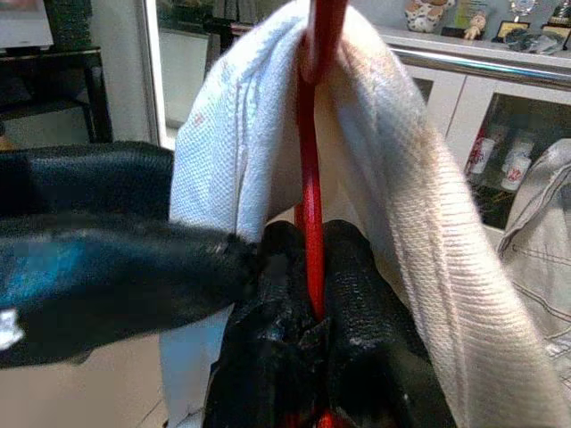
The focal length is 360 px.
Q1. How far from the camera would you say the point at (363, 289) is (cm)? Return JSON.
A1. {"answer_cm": 6.6}

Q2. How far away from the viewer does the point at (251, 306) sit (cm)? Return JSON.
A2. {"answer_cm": 6.8}

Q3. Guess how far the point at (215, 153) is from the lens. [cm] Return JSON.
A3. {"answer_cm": 7.4}

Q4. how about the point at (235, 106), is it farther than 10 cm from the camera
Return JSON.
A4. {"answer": false}

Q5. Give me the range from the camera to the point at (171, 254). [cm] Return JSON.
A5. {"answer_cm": 7.2}

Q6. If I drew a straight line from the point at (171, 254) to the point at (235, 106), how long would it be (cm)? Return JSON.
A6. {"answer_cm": 3.2}

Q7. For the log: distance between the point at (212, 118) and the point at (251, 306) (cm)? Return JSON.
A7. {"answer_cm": 3.8}

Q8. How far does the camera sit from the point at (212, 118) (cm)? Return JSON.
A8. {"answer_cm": 7.3}

